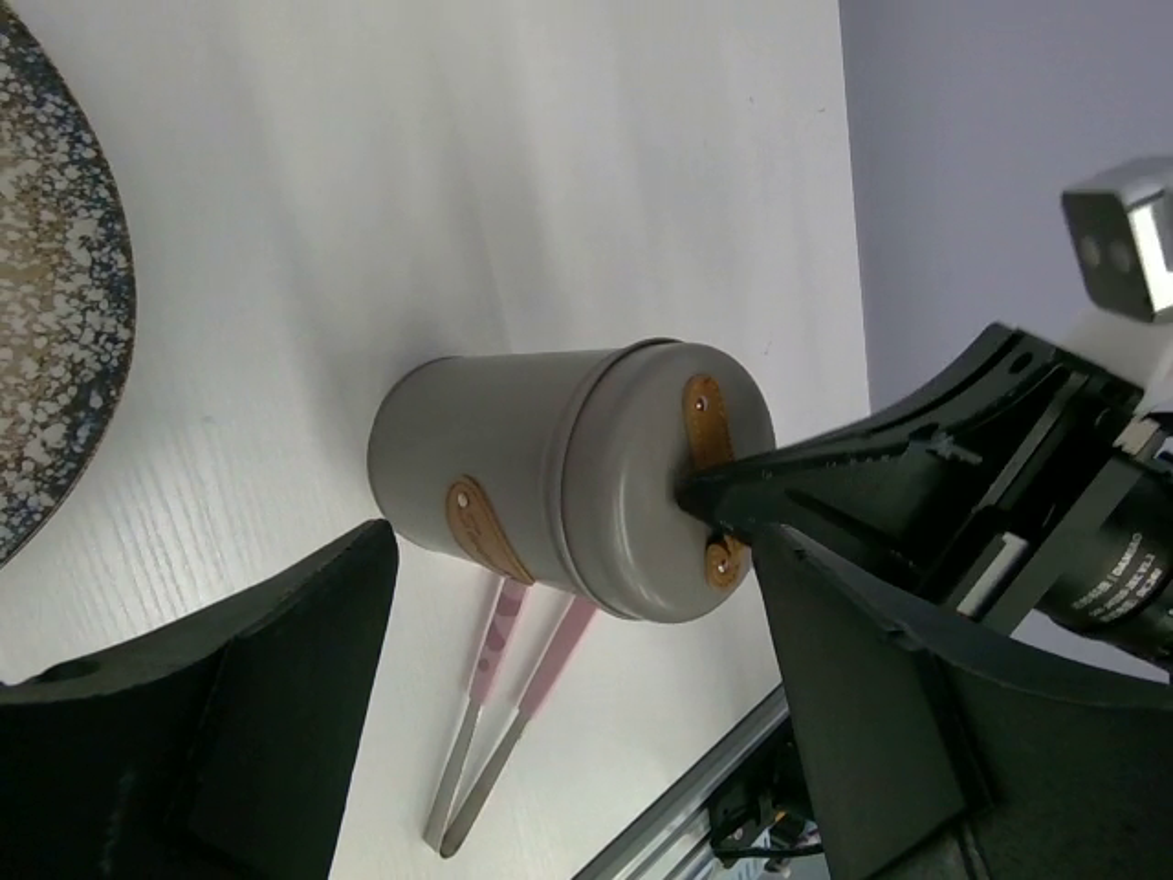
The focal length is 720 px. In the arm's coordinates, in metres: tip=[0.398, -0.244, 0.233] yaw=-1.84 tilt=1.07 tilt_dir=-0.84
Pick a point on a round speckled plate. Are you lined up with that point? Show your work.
Round speckled plate: pixel (66, 279)
Spot straight below the gripper: (227, 474)
Gap right in the image ≈ -0.058 m
Gap up in the image ≈ 0.073 m
Image right, in the arm's axes = (cos(yaw), sin(yaw)) = (cos(-1.84), sin(-1.84)) = (-0.266, -0.964)
Image up, in the arm's axes = (-sin(yaw), cos(yaw)) = (0.964, -0.266)
Move = gap right × image right + gap up × image up = -0.058 × (-0.266, -0.964) + 0.073 × (0.964, -0.266) = (0.086, 0.036) m
New position = tip + move = (0.398, -0.244) + (0.086, 0.036) = (0.484, -0.208) m
Length of the move = √(0.086² + 0.036²) = 0.093 m
Lined up (within 0.02 m)? 0.093 ≥ 0.02, so no
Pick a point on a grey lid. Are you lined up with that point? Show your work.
Grey lid: pixel (636, 549)
Spot straight below the gripper: (227, 474)
Gap right in the image ≈ 0.075 m
Gap up in the image ≈ -0.018 m
Image right, in the arm's axes = (cos(yaw), sin(yaw)) = (cos(-1.84), sin(-1.84)) = (-0.266, -0.964)
Image up, in the arm's axes = (-sin(yaw), cos(yaw)) = (0.964, -0.266)
Move = gap right × image right + gap up × image up = 0.075 × (-0.266, -0.964) + (-0.018) × (0.964, -0.266) = (-0.037, -0.068) m
New position = tip + move = (0.398, -0.244) + (-0.037, -0.068) = (0.361, -0.312) m
Length of the move = √((-0.037)² + (-0.068)²) = 0.077 m
Lined up (within 0.02 m)? 0.077 ≥ 0.02, so no
